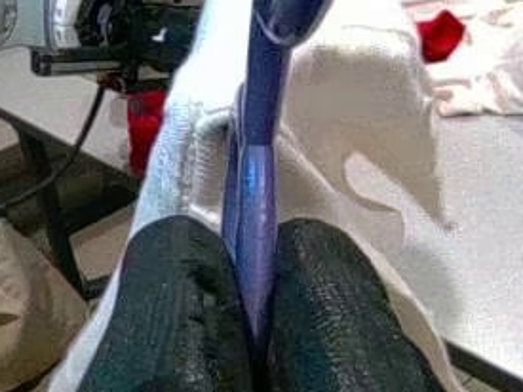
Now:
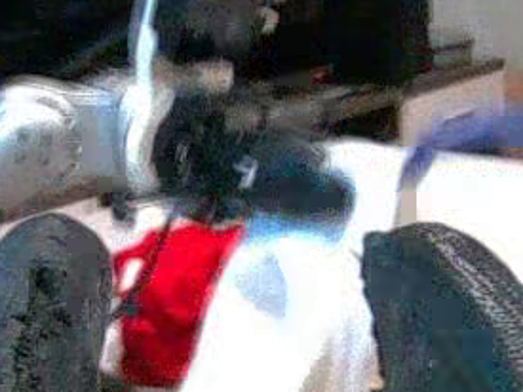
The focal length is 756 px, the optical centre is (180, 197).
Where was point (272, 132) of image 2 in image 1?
moved
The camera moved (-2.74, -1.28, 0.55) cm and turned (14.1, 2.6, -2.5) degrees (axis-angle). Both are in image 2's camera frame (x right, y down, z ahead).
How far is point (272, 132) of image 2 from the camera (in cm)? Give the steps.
Match in image 1: it moved, so can't triangulate
Depth by eye ≈ 35.8 cm
